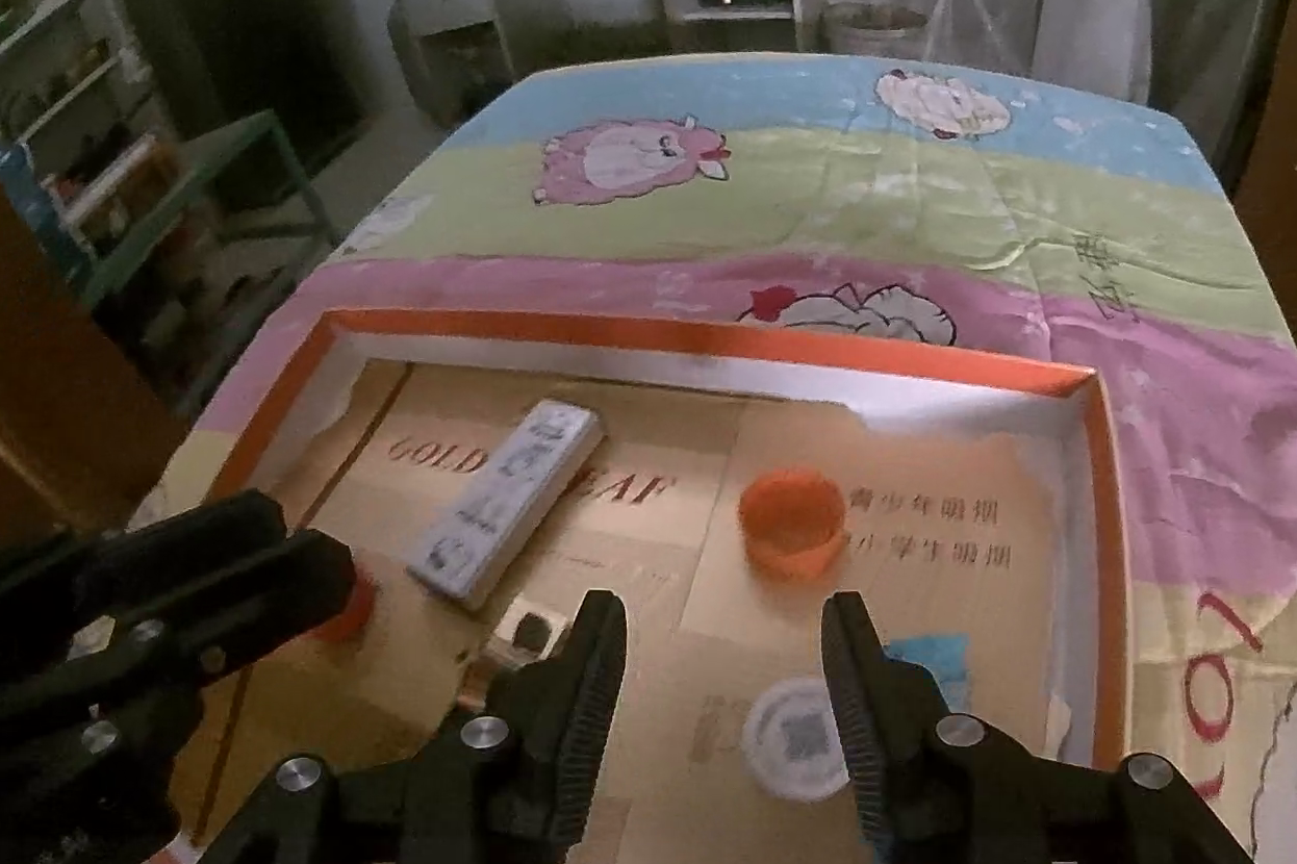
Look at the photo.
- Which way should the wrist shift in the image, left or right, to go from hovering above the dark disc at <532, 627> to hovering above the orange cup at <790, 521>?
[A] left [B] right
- B
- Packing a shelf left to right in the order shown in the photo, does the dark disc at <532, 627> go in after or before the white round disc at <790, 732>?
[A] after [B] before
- B
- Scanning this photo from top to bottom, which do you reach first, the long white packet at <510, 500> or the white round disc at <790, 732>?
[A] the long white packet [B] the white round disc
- A
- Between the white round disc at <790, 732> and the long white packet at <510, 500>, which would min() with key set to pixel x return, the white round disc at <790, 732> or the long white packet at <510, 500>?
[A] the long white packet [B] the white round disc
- A
